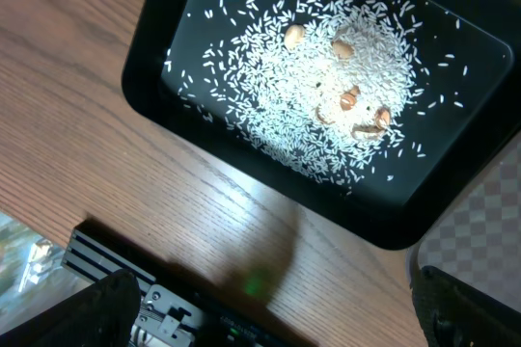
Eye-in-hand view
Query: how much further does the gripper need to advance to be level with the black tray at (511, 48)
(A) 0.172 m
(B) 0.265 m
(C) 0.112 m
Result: A
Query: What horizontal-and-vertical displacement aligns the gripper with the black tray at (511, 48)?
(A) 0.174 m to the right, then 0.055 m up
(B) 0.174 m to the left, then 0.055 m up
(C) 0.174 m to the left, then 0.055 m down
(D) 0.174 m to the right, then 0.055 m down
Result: A
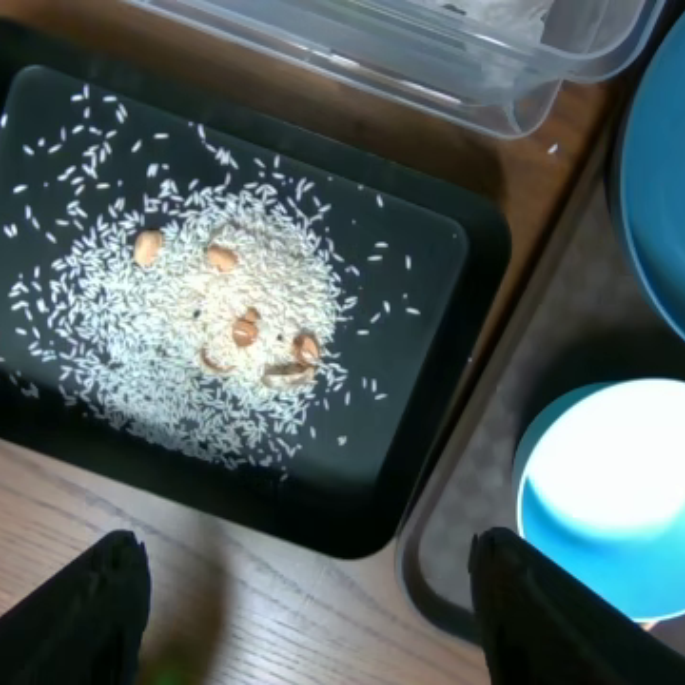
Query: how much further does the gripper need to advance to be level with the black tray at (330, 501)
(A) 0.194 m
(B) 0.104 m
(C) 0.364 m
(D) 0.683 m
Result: A
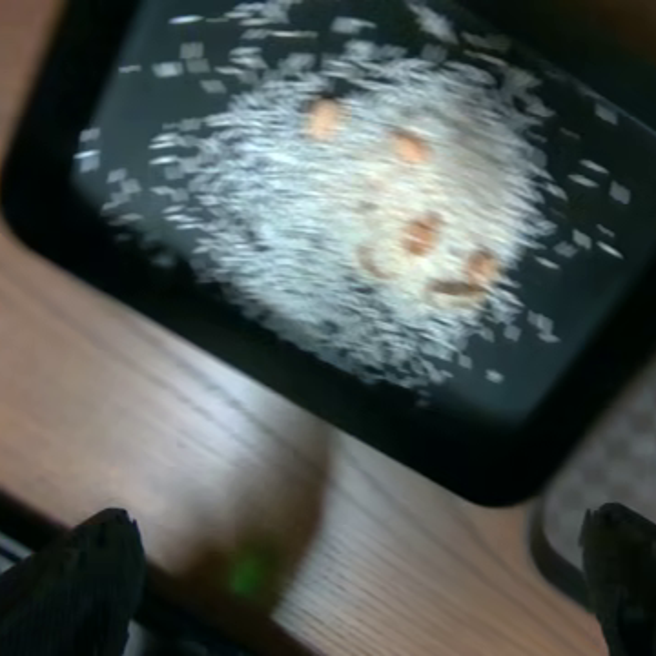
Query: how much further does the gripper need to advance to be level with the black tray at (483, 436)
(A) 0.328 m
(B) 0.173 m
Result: B
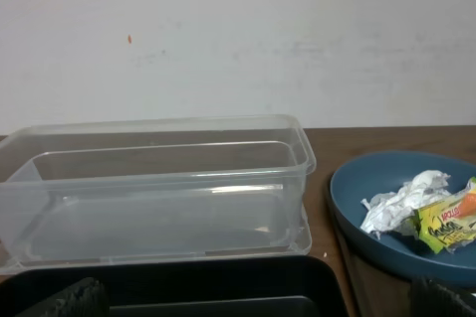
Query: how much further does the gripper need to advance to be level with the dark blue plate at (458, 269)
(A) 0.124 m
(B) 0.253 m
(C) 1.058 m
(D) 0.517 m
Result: A
